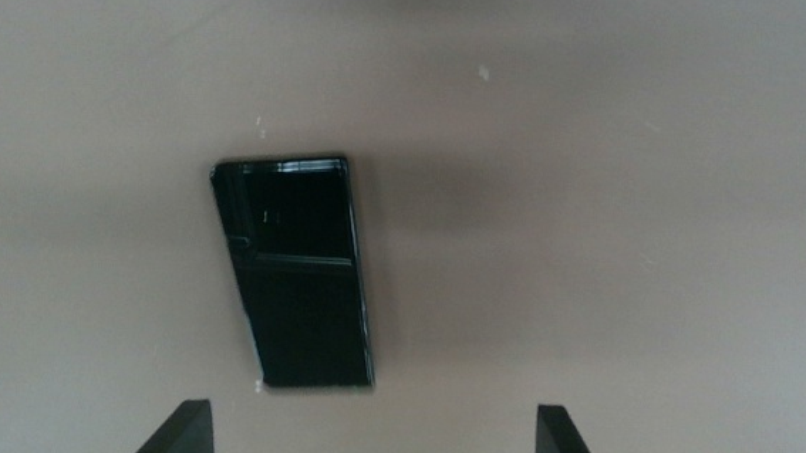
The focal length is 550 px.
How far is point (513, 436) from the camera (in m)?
0.388
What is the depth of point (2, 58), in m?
0.254
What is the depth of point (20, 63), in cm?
25.4
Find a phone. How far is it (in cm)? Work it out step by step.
Pixel: (287, 215)
Edges: (235, 280), (360, 266)
Size in pixels = √((360 − 235)² + (280 − 266)²) = 126 px
True size ≈ 7.2 cm
Depth = focal length × true size ÷ size in pixels = 550 × 7.2 ÷ 126 = 31.4 cm
